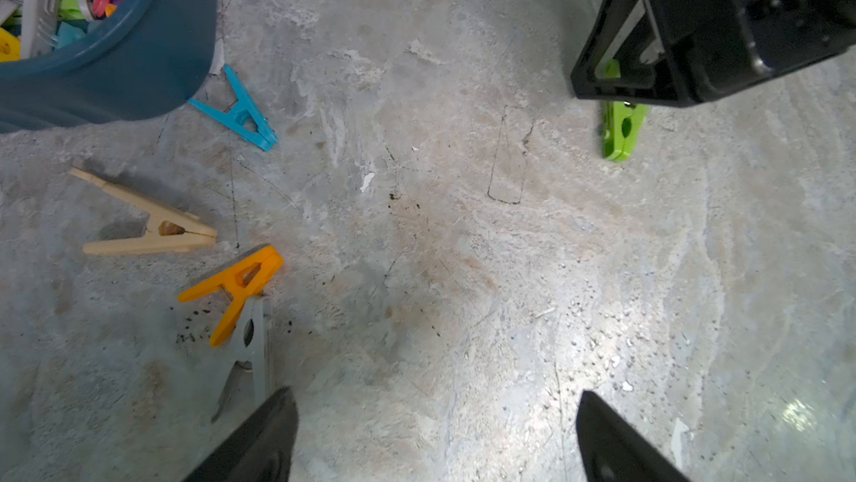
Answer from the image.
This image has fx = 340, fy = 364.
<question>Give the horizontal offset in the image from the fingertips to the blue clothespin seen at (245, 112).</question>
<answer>Left 10 centimeters.</answer>
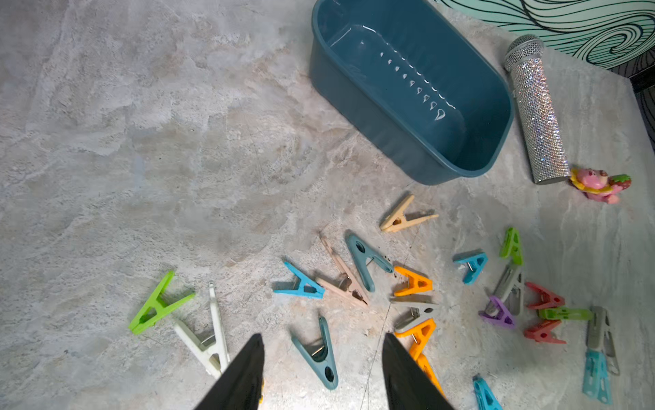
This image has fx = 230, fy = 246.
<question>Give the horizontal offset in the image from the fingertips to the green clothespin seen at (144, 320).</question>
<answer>Left 15 centimeters.</answer>
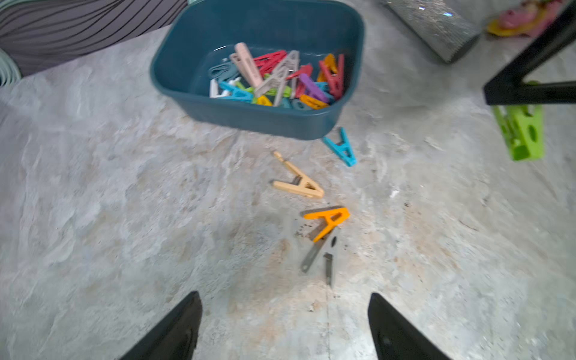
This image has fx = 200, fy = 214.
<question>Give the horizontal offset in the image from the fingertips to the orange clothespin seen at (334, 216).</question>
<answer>Right 6 centimeters.</answer>
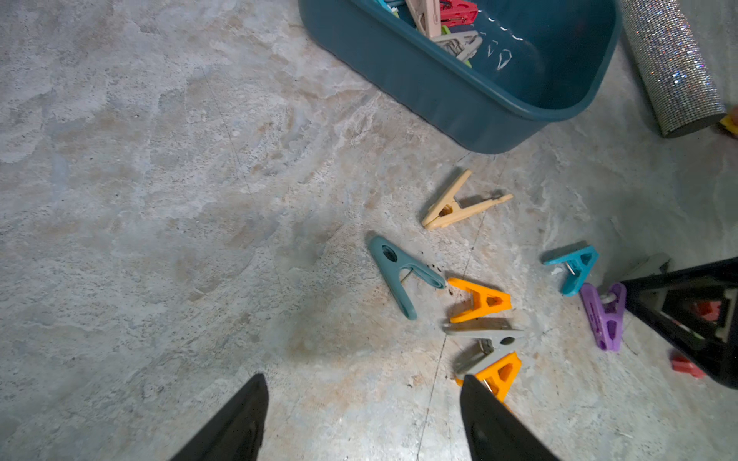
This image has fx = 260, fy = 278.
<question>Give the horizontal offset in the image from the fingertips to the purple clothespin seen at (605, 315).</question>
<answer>Right 19 centimeters.</answer>
